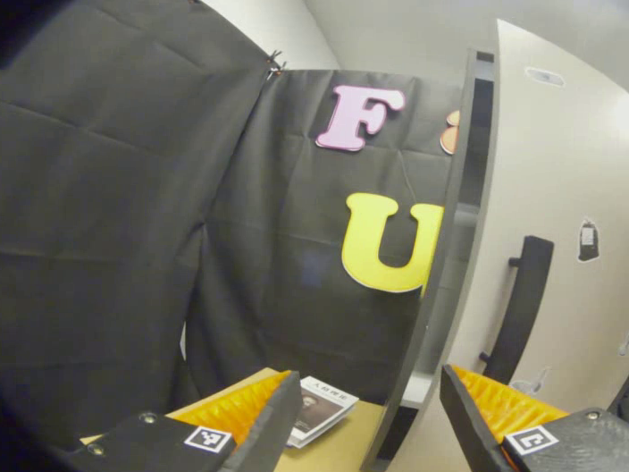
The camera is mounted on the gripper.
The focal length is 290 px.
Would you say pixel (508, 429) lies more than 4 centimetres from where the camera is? yep
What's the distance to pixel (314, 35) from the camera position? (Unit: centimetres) 210.3 centimetres
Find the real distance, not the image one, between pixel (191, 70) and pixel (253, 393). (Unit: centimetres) 124.8 centimetres
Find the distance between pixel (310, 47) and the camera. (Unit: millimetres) 2120 millimetres
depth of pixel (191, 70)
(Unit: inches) 35.3 inches
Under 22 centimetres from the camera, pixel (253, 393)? yep
